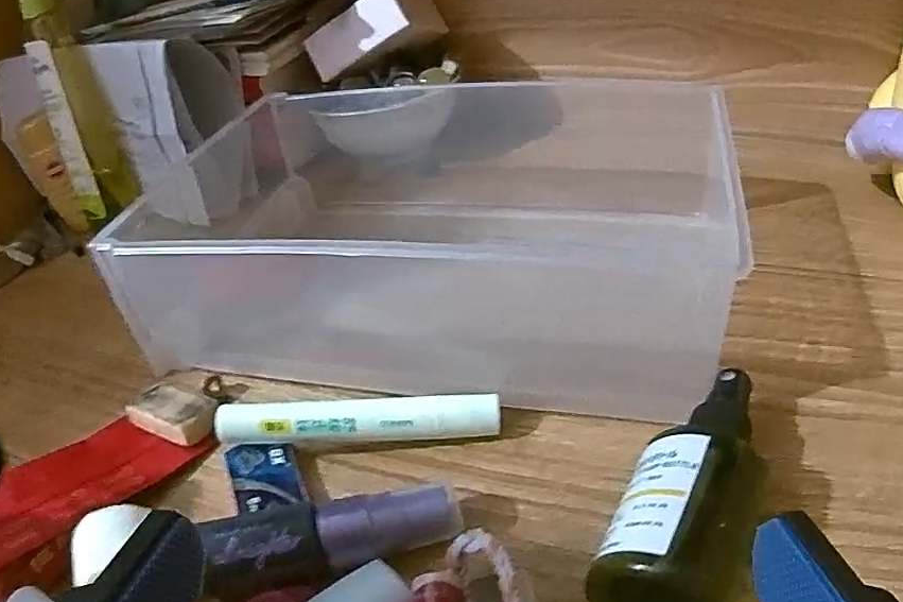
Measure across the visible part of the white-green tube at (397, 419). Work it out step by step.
Real size ≈ 10.9 cm
Edges: (213, 427), (501, 416)
Size in the image = √((501 - 213)² + (427 - 416)²) = 288 px
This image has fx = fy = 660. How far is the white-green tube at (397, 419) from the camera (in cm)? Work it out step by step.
Depth = focal length × real size / size in the image = 660 × 10.9 / 288 = 25.0 cm
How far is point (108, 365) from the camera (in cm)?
31.0
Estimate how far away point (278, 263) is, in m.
0.227
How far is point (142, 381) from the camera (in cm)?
29.6
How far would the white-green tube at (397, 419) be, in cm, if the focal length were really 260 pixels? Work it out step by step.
Depth = focal length × real size / size in the image = 260 × 10.9 / 288 = 9.8 cm
